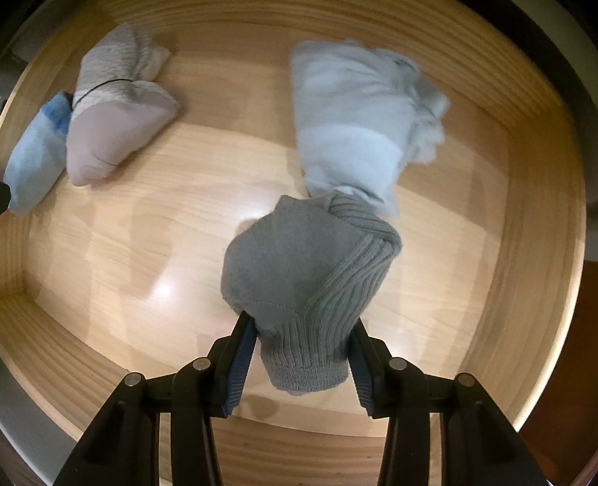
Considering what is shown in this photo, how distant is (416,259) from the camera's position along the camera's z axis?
0.402 ft

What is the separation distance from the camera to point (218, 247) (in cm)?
11.5

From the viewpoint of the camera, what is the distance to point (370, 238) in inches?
3.26

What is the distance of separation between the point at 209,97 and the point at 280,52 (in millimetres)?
50

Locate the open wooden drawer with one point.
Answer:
(536, 304)

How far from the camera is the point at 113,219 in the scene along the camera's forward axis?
11.1cm

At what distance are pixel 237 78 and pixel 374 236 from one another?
11.4 centimetres

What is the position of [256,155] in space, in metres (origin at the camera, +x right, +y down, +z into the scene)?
(-0.021, -0.044, 0.113)

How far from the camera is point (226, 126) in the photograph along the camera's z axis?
0.111 m

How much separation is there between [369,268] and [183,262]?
0.301 ft

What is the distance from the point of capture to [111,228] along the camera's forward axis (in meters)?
0.111

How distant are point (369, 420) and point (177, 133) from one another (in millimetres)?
224

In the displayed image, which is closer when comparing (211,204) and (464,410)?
(464,410)

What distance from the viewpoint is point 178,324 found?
0.116 metres

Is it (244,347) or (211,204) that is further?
(211,204)

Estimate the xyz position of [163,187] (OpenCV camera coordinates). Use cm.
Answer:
(-7.3, -3.1, 11.1)

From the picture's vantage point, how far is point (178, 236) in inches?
4.47
